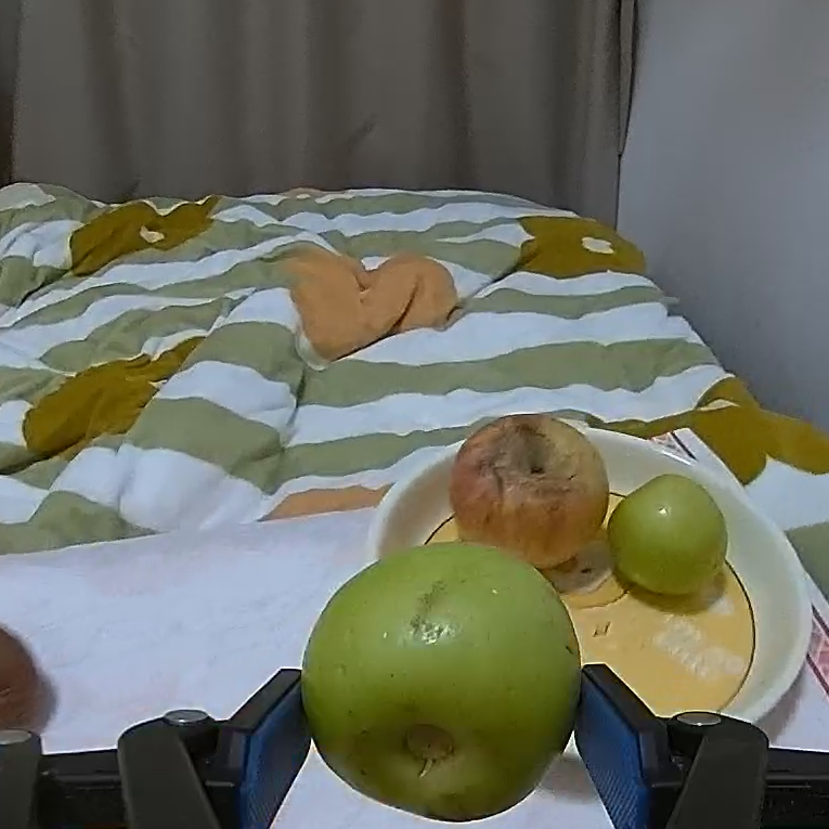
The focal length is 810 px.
Q1. Which direction, right or left, in the image should the large green apple at (442, 682) be carried to place it onto the small green apple at (664, 531)?
A1. Right

Q2. Reading the objects left to right like words in a sentence, does the wrinkled red-yellow apple at (530, 484) come after or before the small green apple at (664, 531)?
A2. Before

Q3. To keep a napkin apart from the pink floral cloth at (189, 604), which side of the photo, left or right, should it be placed on?
A3. Right

Q4. If I flick the pink floral cloth at (189, 604) sideways toward whichever left-or-right border of the image is farthest, does it go left or right?
A4. Right

